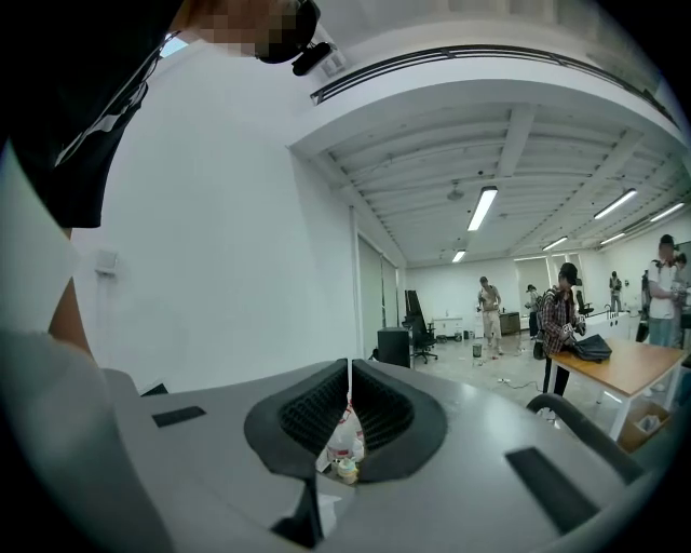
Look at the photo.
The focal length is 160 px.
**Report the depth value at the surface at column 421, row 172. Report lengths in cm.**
About 164 cm from the camera.

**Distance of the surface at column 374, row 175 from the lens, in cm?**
That's 175 cm.

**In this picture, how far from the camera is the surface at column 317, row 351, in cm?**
It's roughly 119 cm from the lens.

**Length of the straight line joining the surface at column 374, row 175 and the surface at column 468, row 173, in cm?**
Around 119 cm, point to point.

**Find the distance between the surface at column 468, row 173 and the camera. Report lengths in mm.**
Depth: 1531 mm.

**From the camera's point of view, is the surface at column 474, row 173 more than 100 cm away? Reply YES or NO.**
YES

